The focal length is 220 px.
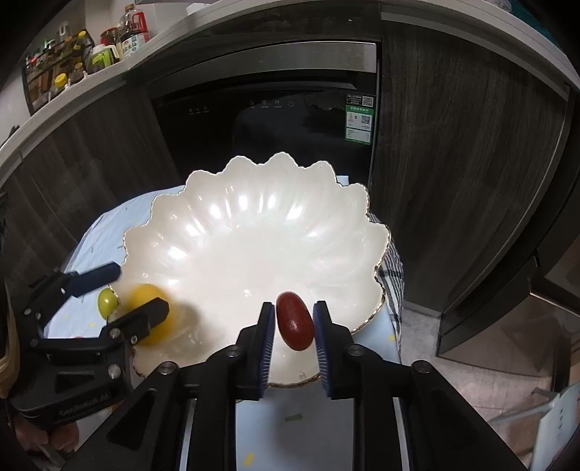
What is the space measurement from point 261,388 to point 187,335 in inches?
6.65

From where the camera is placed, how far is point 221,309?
0.709 feet

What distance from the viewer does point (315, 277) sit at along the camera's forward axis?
22.8 centimetres

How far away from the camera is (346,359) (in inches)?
2.77

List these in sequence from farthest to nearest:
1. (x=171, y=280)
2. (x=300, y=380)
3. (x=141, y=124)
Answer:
(x=141, y=124) → (x=171, y=280) → (x=300, y=380)

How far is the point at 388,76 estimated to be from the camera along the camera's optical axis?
226 mm

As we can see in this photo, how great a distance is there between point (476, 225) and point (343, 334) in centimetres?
41.0

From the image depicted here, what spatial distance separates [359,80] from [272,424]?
427 millimetres

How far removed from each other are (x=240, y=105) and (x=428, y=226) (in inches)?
17.64

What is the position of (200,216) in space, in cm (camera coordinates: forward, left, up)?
(28.4, 12.6, 4.5)

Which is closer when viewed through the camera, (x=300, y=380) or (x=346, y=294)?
(x=300, y=380)

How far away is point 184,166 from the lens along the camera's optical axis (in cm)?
60.8

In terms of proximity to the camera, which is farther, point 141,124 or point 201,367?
point 141,124

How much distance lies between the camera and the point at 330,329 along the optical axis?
0.089 m

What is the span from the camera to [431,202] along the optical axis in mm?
348

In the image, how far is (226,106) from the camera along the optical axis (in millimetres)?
385

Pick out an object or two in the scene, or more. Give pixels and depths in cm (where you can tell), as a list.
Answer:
- green fruit (107, 302): 19.0 cm
- small dark red oval fruit (294, 320): 10.7 cm
- white scalloped bowl (202, 180): 28.0 cm
- checked cloth (393, 268): 23.4 cm
- yellow lemon (143, 295)

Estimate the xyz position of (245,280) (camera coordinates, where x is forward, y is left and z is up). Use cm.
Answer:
(23.6, 5.2, -3.4)
